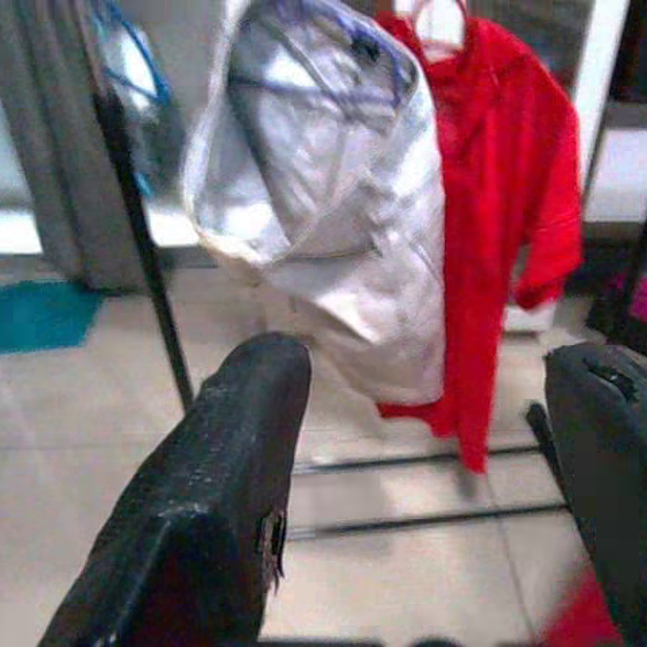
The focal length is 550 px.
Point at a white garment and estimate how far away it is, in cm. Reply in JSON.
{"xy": [313, 182], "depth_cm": 65.7}
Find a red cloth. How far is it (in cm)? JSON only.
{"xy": [507, 121], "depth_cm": 57.9}
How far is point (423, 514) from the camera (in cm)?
101.3
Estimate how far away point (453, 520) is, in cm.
100.0
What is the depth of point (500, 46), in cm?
54.6
